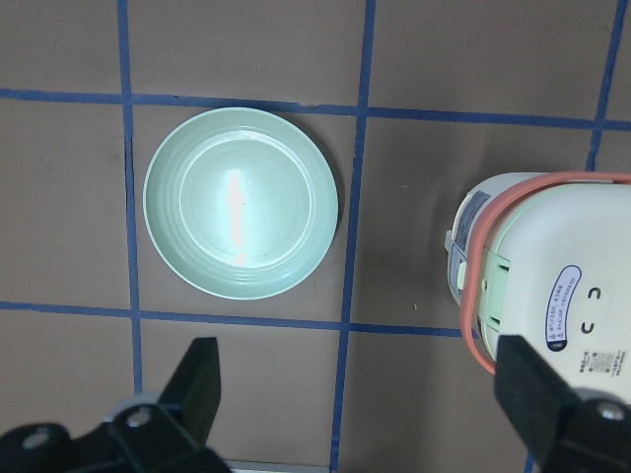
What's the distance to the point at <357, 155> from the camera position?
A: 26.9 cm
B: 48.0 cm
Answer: B
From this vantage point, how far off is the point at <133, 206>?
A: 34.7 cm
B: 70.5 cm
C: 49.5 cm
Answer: C
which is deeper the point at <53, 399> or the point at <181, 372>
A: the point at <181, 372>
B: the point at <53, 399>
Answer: B
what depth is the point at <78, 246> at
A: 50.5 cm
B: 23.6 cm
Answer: A
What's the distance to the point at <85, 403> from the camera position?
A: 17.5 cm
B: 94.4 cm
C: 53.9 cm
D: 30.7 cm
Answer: C
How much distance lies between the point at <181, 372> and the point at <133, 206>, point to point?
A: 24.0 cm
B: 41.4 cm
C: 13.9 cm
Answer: B
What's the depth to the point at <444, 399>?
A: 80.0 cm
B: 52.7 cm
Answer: B
